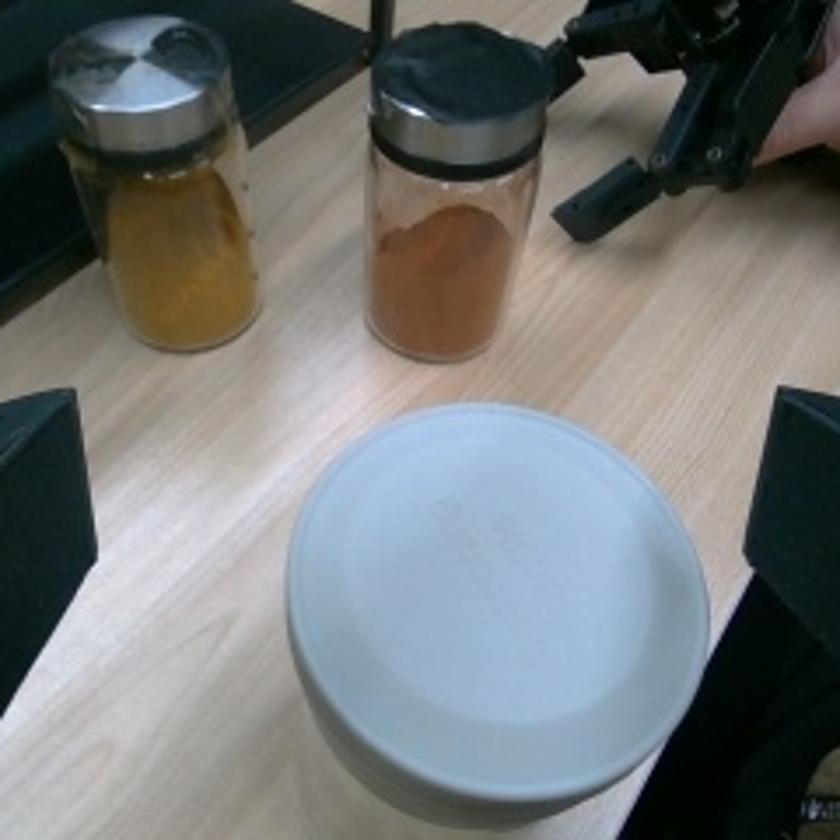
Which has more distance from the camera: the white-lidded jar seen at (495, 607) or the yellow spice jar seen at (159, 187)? yellow spice jar
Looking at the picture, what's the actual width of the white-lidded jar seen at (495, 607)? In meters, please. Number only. 0.049
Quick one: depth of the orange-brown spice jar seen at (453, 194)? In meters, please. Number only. 0.209
